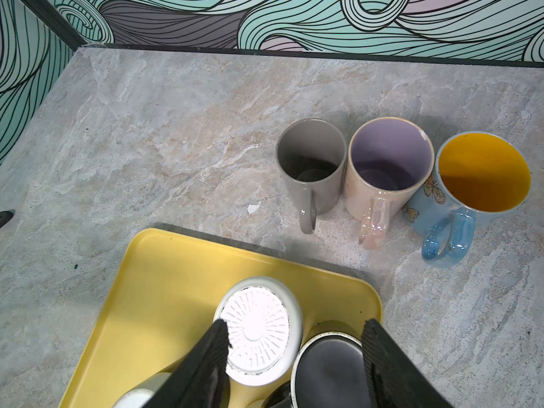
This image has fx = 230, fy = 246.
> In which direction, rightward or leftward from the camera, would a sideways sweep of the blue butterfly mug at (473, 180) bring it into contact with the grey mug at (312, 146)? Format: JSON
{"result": "leftward"}
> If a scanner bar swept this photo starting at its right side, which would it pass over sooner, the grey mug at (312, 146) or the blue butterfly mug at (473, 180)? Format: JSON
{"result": "the blue butterfly mug"}
